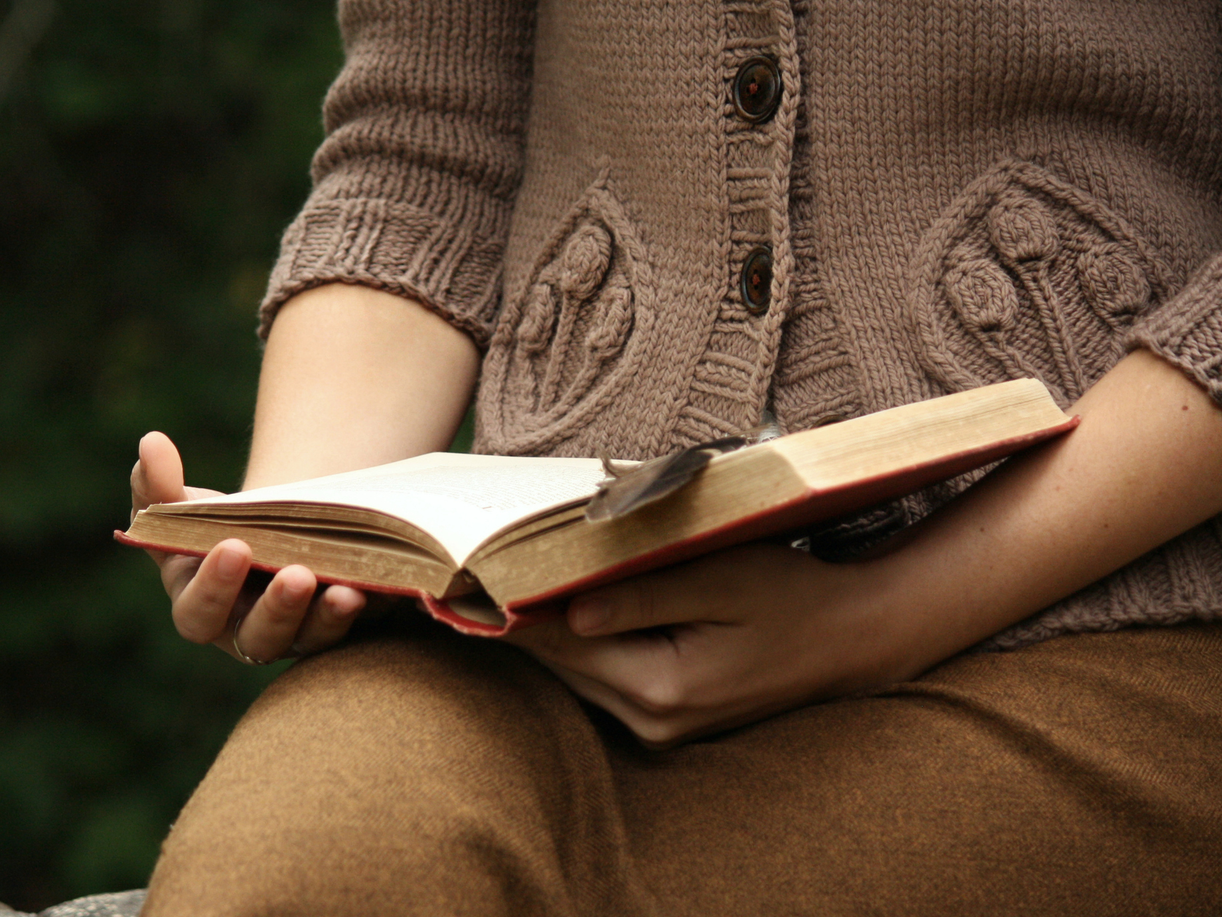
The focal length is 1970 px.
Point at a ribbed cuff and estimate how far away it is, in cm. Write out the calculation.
Location: (398, 253)
Endpoints: (282, 248), (501, 258)
Apparent size = √((501 − 282)² + (258 − 248)²) = 219 px
True size ≈ 8.8 cm
Distance = focal length × true size ÷ apparent size = 1970 × 8.8 ÷ 219 = 79.2 cm
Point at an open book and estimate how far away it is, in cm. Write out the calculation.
Location: (543, 527)
Endpoints: (125, 540), (1074, 421)
Apparent size = √((1074 − 125)² + (540 − 421)²) = 956 px
True size ≈ 27.0 cm
Distance = focal length × true size ÷ apparent size = 1970 × 27.0 ÷ 956 = 55.6 cm
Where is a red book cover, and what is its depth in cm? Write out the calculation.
Location: (713, 537)
Endpoints: (116, 537), (1072, 424)
Apparent size = √((1072 − 116)² + (537 − 424)²) = 963 px
True size ≈ 26.8 cm
Distance = focal length × true size ÷ apparent size = 1970 × 26.8 ÷ 963 = 54.8 cm
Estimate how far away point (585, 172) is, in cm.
75.8
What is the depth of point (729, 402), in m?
0.687
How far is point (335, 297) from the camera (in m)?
0.777
